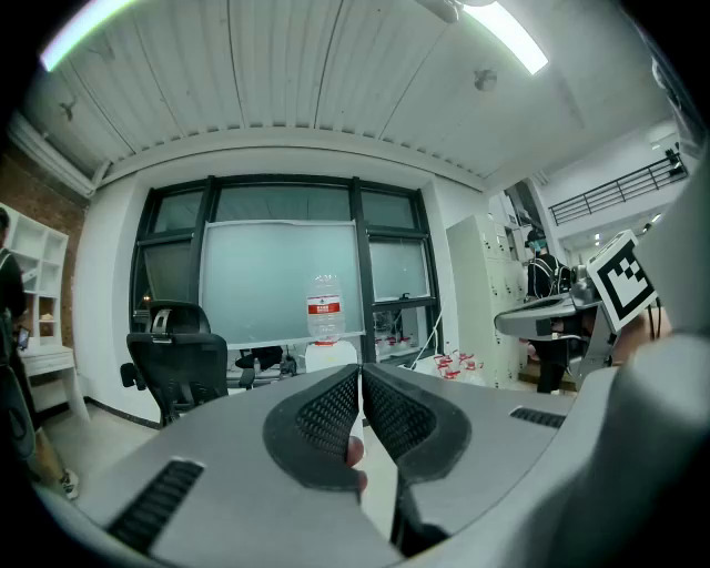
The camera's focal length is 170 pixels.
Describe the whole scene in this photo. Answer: A gripper with two dark, textured fingers points into a bright indoor room with white walls, a ribbed ceiling and dark-framed windows. A clear container with a red label stands upside down ahead, with a black office chair to its left and pale lockers to its right. People are partly visible at both sides of the room.
Let me know whether the spot at pixel 322,215 is farther from the camera than 1 m. Answer: Yes
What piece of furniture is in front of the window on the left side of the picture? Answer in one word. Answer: Chair
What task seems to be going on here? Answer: The gripper may be about to handle the large clear bottle ahead, though the photo alone doesn't make the task certain.
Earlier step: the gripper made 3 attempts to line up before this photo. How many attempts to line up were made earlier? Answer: The gripper made 3 attempts to line up.
How far from the spot at pixel 301,249 is the bottle at pixel 323,304? A rough figure will do. Answer: 0.9 m
